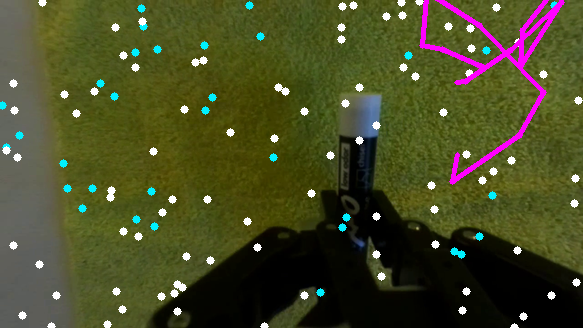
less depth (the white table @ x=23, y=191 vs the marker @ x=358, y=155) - the marker
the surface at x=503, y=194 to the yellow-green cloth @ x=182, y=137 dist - 181 millimeters
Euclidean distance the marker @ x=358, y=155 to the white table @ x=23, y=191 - 228 millimeters
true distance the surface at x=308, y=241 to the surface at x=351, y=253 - 27 millimeters
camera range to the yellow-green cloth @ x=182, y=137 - 198 millimeters
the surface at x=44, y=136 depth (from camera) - 214 millimeters
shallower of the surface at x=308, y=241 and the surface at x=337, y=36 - the surface at x=308, y=241
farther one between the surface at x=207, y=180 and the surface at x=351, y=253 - the surface at x=207, y=180
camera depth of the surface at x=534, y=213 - 176 millimeters
